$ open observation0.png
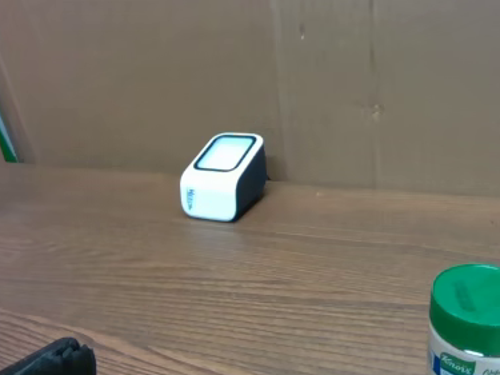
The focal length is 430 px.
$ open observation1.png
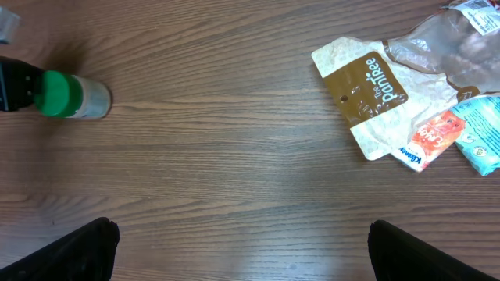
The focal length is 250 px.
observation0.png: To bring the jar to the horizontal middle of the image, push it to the left.
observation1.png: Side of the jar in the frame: left.
